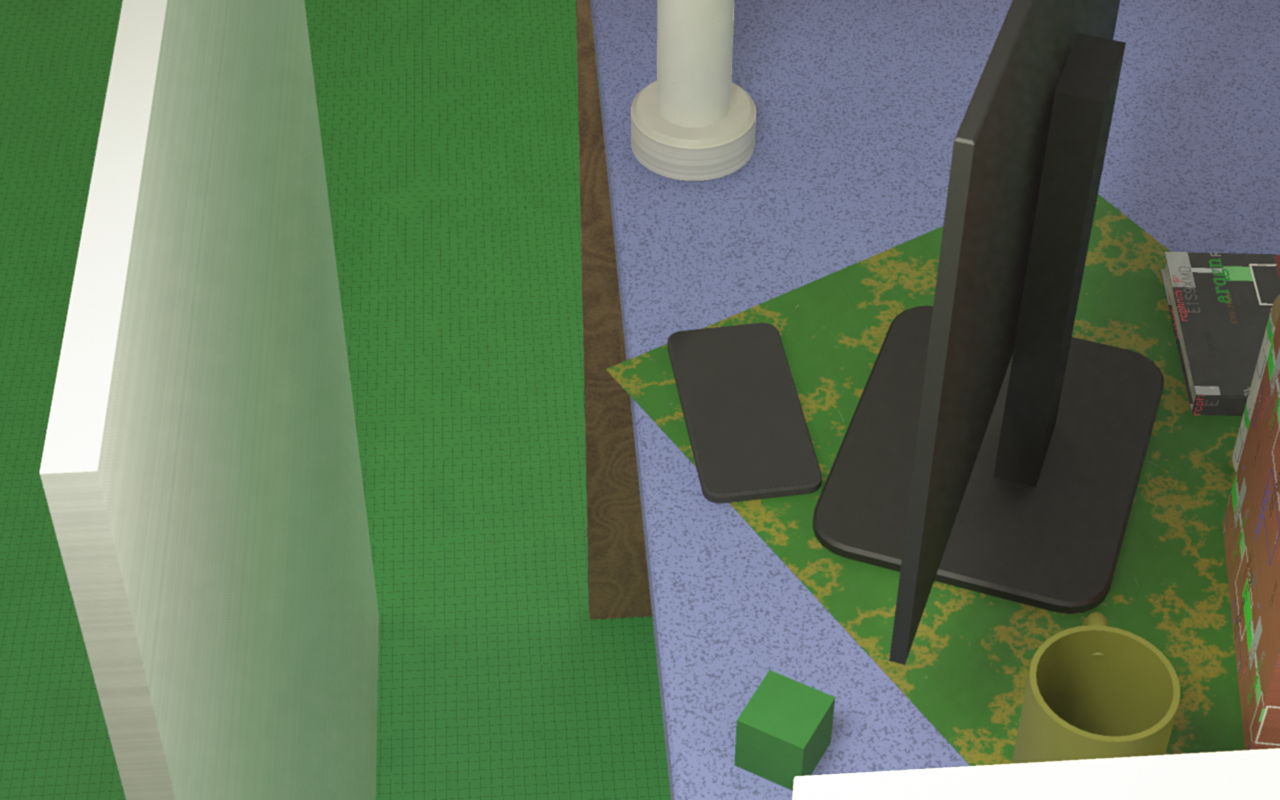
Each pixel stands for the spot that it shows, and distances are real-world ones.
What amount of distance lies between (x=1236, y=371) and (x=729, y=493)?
0.32m

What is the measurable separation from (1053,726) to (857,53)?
2.307 ft

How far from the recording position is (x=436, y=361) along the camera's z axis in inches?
97.10

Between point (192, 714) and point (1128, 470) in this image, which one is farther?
point (1128, 470)

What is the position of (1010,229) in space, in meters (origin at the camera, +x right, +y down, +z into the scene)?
(0.177, -0.081, 1.046)

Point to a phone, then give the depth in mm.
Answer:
[743, 413], 1307 mm

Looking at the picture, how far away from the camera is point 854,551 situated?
4.023ft

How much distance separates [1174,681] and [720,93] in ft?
1.90

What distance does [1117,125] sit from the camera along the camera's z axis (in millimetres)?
1531

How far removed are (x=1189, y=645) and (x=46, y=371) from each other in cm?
159.7

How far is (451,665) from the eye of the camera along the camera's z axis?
2147mm

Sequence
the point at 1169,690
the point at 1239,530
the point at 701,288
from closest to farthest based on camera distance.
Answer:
the point at 1169,690 → the point at 1239,530 → the point at 701,288

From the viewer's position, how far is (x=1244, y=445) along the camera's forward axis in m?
1.21

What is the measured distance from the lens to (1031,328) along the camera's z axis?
1184mm

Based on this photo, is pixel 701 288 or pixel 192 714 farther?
pixel 701 288

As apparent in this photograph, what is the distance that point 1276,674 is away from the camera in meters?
1.08

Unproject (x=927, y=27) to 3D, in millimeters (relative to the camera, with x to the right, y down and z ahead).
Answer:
(212, -275, 1618)

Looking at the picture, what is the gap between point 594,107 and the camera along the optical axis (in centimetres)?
176.1

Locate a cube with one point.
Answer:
[783,730]
